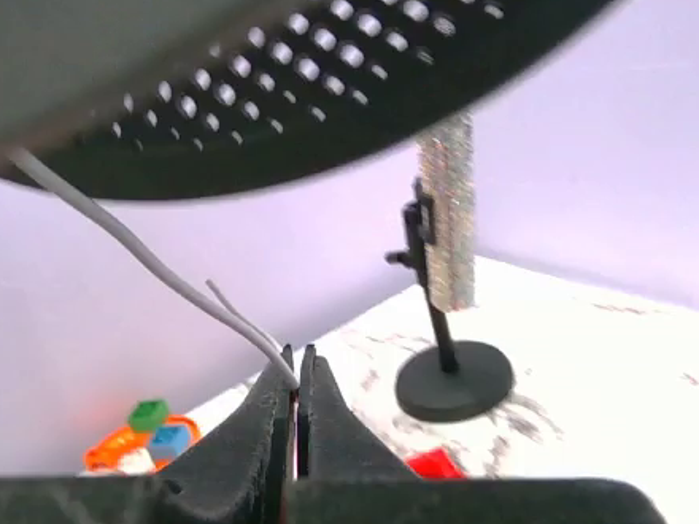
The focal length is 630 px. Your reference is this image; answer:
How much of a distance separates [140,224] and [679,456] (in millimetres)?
540

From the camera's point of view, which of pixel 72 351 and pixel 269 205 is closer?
pixel 72 351

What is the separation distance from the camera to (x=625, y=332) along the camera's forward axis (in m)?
0.619

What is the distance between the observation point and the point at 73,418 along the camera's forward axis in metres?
0.656

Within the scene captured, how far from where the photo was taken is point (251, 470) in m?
0.080

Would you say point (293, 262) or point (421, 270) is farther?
point (293, 262)

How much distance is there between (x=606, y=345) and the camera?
1.993 ft

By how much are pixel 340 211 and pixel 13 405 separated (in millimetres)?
430

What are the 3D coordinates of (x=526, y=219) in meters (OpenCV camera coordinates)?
(0.215, -0.051, 0.769)

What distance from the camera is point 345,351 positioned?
2.387 ft

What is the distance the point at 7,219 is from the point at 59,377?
172 mm

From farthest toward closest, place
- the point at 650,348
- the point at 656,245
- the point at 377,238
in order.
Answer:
the point at 377,238
the point at 656,245
the point at 650,348

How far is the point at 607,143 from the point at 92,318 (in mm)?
555

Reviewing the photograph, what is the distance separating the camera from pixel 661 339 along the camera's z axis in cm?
59.3

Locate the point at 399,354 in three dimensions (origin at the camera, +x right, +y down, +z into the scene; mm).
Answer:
(55, 103, 689)

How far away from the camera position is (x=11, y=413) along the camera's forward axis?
0.622m

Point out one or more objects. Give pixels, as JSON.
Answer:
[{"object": "white cable", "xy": [139, 248]}]

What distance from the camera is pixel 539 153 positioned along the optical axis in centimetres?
70.7
